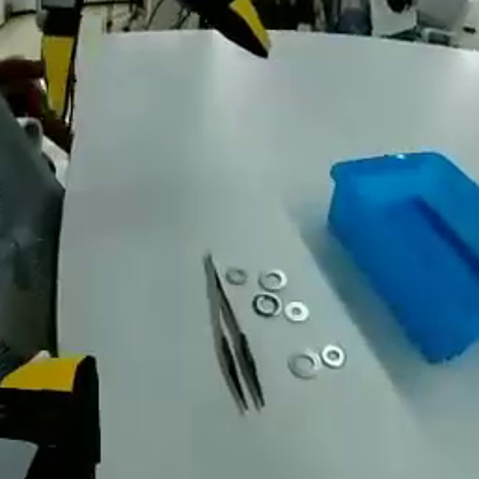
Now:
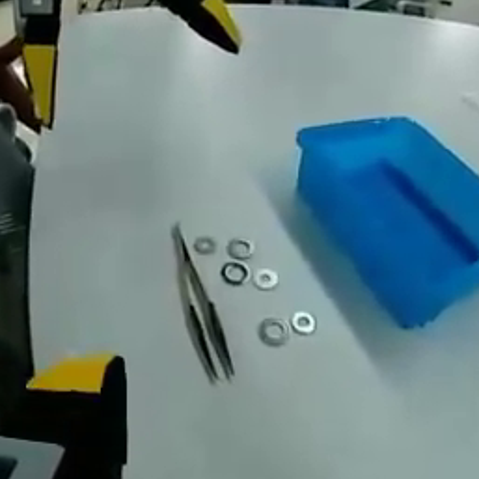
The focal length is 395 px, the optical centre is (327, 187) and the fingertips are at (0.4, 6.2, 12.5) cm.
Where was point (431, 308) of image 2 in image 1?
[458, 343]
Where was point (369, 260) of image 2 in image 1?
[399, 294]
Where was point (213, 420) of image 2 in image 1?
[242, 450]
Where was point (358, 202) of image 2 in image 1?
[389, 236]
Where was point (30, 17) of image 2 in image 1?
[52, 10]
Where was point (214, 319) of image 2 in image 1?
[245, 350]
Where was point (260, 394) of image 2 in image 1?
[288, 426]
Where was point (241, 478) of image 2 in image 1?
out of view
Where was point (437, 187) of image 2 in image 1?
[465, 223]
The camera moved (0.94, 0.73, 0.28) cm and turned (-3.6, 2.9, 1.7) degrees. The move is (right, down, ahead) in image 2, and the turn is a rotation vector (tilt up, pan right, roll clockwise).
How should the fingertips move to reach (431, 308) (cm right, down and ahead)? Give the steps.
Same point in image 1: (458, 343)
Lens distortion: too large to triangulate
Depth ≈ 22.1 cm
Right of the camera ≈ 6.2 cm
Down from the camera ≈ 7.2 cm
Offset = (right, down, depth) - fingertips = (6.2, 7.2, 22.1) - (0.4, 6.2, 12.5) = (5.8, 1.0, 9.6) cm
Would closing now pinch that exact spot? no
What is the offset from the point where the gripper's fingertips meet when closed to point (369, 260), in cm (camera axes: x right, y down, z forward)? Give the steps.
Same point in image 1: (399, 294)
Lens distortion: too large to triangulate
Depth ≈ 25.9 cm
Right of the camera = (x - centre x) × depth / focal length = (369 - 327) × 25.9 / 395 = 2.8 cm
Down from the camera = (y - centre y) × depth / focal length = (260 - 187) × 25.9 / 395 = 4.8 cm
Offset = (right, down, depth) - fingertips = (2.8, 4.8, 25.9) - (0.4, 6.2, 12.5) = (2.4, -1.4, 13.4) cm
Would closing now pinch that exact spot? no
